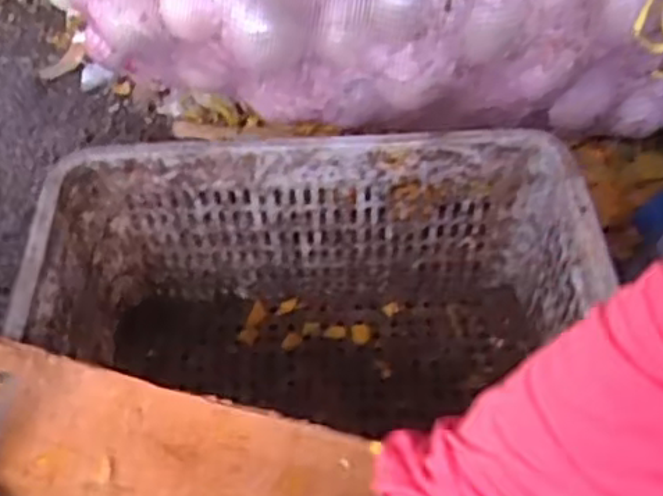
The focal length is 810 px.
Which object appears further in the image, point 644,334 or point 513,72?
point 513,72

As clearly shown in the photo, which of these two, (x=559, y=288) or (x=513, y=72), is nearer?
(x=559, y=288)

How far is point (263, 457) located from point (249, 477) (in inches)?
0.66

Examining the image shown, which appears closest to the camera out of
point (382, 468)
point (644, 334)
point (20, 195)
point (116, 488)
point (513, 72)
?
point (644, 334)

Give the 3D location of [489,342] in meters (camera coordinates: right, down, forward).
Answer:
(0.179, 0.107, 0.957)

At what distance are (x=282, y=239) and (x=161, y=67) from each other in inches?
10.05

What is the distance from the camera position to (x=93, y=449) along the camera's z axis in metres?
0.612

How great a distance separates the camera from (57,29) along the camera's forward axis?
1.373m

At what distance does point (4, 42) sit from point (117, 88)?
26.8 centimetres

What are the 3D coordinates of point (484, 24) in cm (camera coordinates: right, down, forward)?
(16.3, -24.1, 87.2)

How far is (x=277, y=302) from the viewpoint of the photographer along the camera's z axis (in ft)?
3.280

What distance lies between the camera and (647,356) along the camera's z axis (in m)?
0.362

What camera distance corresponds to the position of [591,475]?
36.3cm

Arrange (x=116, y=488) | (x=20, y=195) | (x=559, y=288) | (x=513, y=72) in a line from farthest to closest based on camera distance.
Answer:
(x=20, y=195), (x=513, y=72), (x=559, y=288), (x=116, y=488)

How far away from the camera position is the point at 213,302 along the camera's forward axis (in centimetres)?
101.9

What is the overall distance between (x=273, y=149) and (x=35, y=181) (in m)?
0.473

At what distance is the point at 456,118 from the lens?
1016 mm

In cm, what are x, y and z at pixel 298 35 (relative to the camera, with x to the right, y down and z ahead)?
(-3.7, -23.1, 86.9)

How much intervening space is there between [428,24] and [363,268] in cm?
29.7

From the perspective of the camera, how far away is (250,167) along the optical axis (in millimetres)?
835

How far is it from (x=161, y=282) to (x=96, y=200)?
0.543 ft

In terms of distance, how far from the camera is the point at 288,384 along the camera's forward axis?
0.928 metres

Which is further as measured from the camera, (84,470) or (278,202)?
(278,202)
